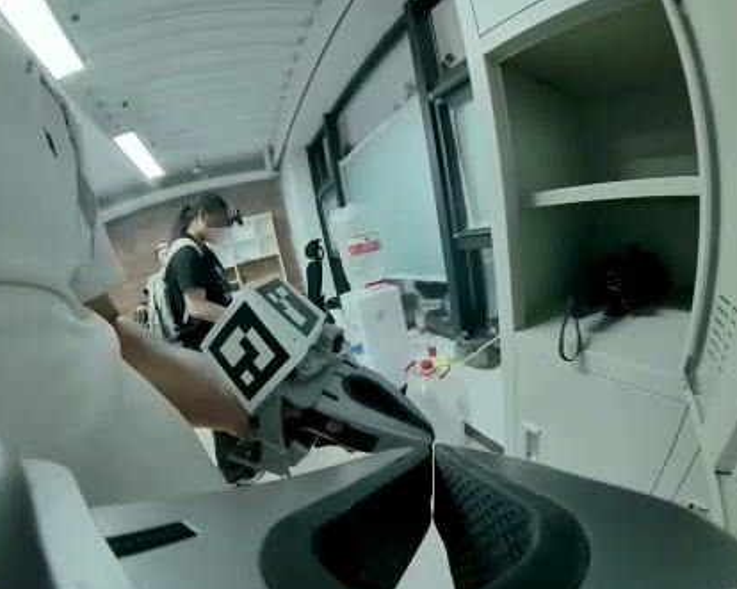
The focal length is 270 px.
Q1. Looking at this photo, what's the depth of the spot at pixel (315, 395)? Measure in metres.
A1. 0.195 m

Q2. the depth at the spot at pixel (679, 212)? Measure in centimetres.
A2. 31.8 cm

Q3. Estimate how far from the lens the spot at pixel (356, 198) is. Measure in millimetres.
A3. 2827 mm

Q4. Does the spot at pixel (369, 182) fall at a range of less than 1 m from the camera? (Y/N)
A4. N

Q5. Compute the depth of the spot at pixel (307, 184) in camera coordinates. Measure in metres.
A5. 4.070 m

